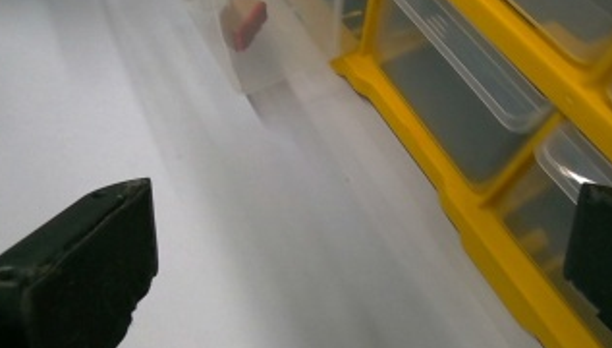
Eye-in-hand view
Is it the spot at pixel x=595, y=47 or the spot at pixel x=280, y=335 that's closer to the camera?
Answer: the spot at pixel x=595, y=47
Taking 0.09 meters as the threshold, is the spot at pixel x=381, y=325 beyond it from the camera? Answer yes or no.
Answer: yes
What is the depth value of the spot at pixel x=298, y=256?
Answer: ~0.231 meters
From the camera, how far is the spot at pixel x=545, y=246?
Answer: ~0.195 meters
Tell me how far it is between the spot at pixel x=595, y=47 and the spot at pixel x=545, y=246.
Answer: ~0.099 meters
